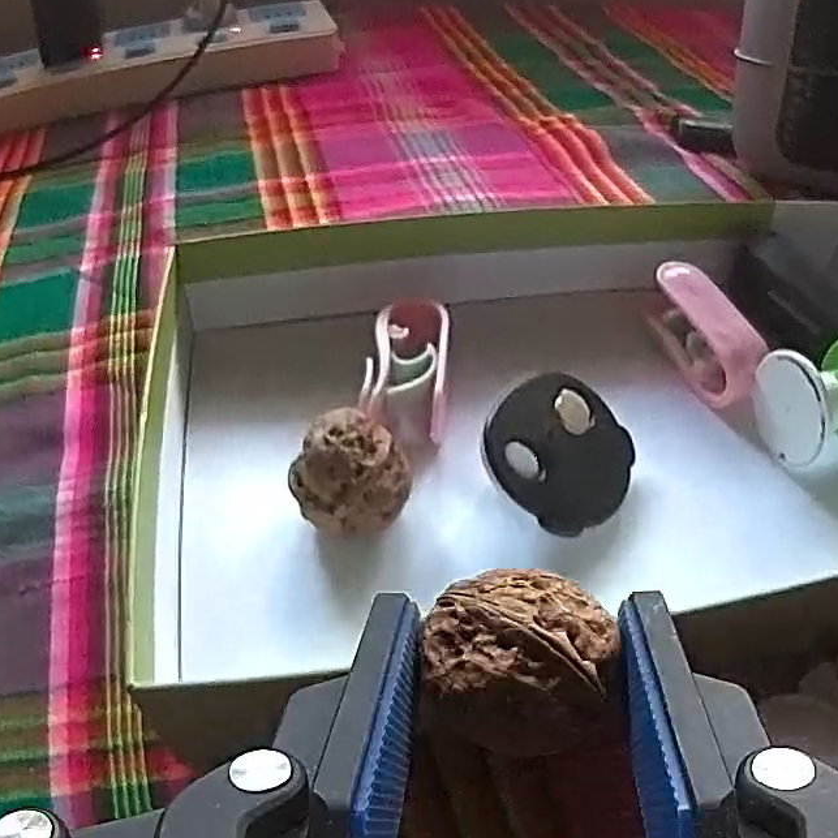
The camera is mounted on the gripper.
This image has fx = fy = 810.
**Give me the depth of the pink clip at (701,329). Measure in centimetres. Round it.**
~23 cm

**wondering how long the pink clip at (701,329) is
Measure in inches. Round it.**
~2 in

